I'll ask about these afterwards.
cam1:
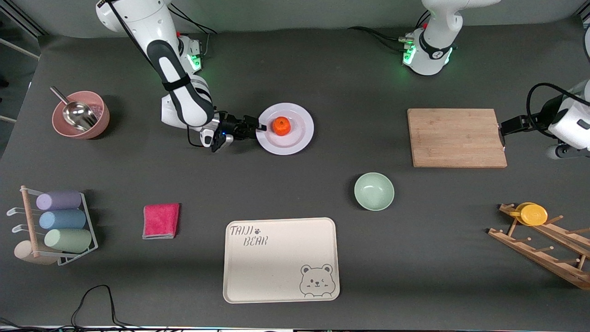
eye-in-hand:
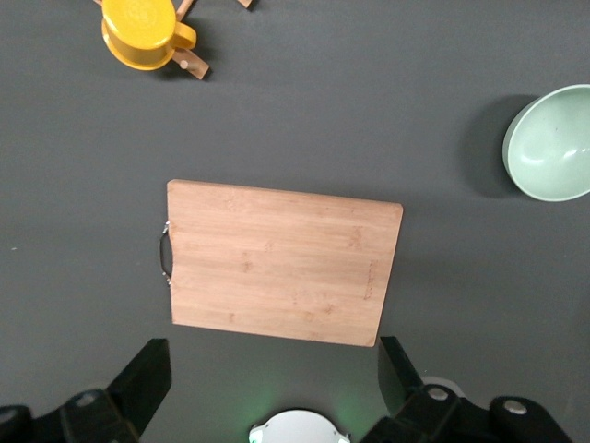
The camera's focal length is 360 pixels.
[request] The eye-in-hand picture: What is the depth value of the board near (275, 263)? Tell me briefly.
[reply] Somewhere near 0.532 metres.
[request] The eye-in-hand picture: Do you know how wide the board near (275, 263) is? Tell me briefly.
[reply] It's about 0.327 metres across.
